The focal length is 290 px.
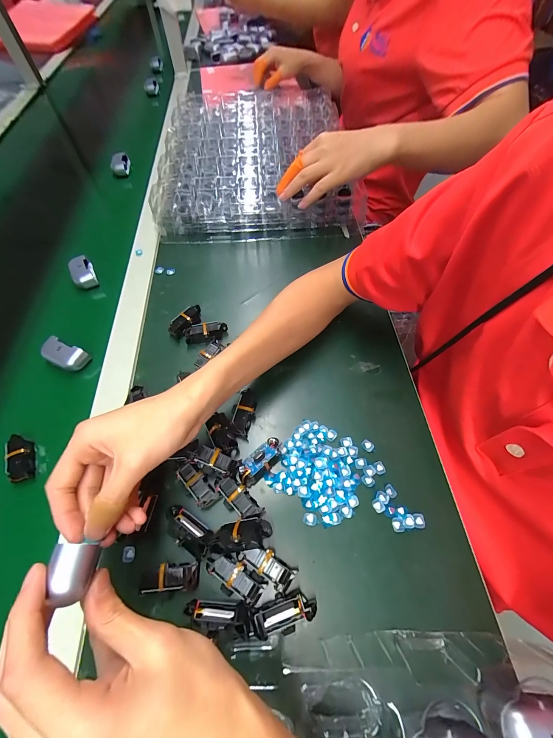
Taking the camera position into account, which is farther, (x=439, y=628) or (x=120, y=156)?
(x=120, y=156)

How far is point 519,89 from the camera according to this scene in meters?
0.429

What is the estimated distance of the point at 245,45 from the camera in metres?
0.978

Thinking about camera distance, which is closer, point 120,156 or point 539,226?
point 539,226

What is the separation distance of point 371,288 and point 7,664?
0.359 metres

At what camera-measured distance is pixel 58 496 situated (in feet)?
0.704

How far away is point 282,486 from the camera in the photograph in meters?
0.303

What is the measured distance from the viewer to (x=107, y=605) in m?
0.177

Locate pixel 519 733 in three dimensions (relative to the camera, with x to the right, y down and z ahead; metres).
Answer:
(0.163, 0.245, 0.198)

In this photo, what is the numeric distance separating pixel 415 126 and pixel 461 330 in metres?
0.338

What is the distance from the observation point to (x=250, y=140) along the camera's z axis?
61.4 cm

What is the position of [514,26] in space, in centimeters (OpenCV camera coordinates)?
(32.9, -47.4, 40.8)

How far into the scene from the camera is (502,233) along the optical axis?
210mm

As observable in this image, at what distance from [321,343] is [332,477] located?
168 mm

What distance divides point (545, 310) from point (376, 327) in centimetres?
22.0

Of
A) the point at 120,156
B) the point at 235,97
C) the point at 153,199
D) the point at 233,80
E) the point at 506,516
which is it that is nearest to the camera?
the point at 506,516

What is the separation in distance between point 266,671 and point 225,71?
128.6 centimetres

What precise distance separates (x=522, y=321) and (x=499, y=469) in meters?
0.131

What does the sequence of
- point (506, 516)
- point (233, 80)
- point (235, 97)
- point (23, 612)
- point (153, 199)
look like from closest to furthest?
point (23, 612)
point (506, 516)
point (153, 199)
point (235, 97)
point (233, 80)

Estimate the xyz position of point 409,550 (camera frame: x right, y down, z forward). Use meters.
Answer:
(0.124, 0.169, 0.274)

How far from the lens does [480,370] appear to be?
0.248 meters

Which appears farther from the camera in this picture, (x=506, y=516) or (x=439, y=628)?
(x=506, y=516)

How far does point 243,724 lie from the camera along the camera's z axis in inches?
6.29
